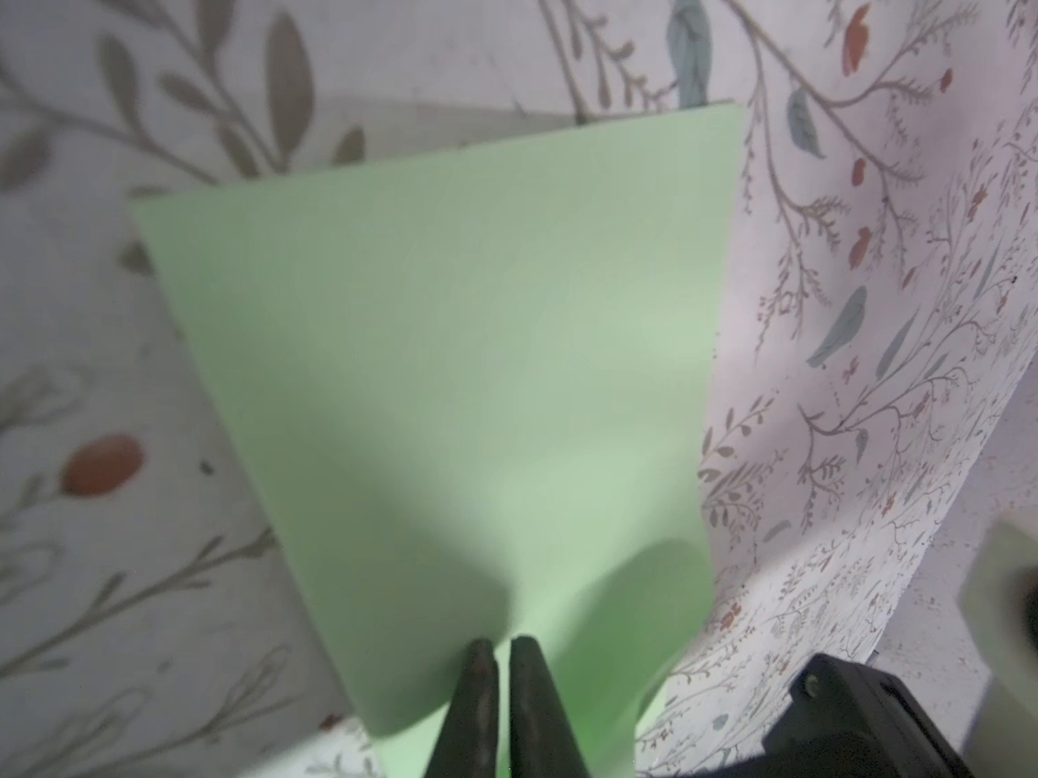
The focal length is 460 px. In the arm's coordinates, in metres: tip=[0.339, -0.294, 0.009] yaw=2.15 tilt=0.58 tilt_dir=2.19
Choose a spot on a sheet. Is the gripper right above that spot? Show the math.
Sheet: pixel (459, 354)
Where the gripper would land: (484, 636)
Offset right in the picture: about -0.004 m
Offset up in the picture: about 0.062 m
Picture right, in the arm's axes = (cos(yaw), sin(yaw)) = (cos(2.15), sin(2.15)) = (-0.547, 0.837)
Picture up, in the arm's axes = (-sin(yaw), cos(yaw)) = (-0.837, -0.547)
Move = offset right * picture right + offset up * picture up = -0.004 * (-0.547, 0.837) + 0.062 * (-0.837, -0.547) = (-0.050, -0.037) m
Target = tip + move = (0.339, -0.294) + (-0.050, -0.037) = (0.289, -0.331) m
Length of the move = sqrt((-0.050)^2 + (-0.037)^2) = 0.062 m
Lined up (within 0.02 m)? 0.062 >= 0.02, so no
